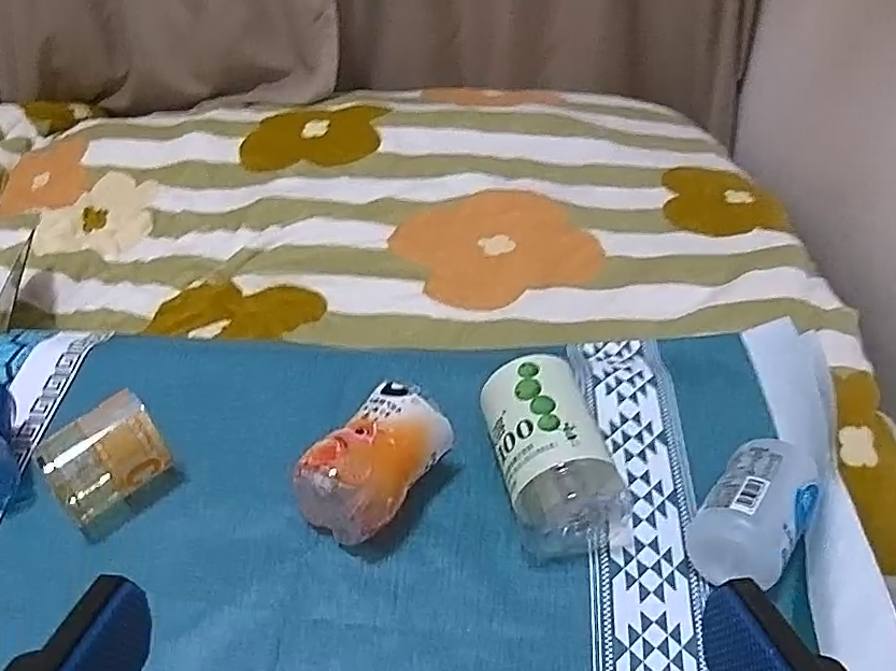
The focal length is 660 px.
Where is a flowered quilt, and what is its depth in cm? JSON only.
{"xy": [432, 219], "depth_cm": 91.4}
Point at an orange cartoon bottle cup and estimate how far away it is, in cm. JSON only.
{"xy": [355, 477], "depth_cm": 33.8}
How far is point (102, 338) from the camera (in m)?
0.514
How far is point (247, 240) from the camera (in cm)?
92.5
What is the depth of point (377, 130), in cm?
108.4
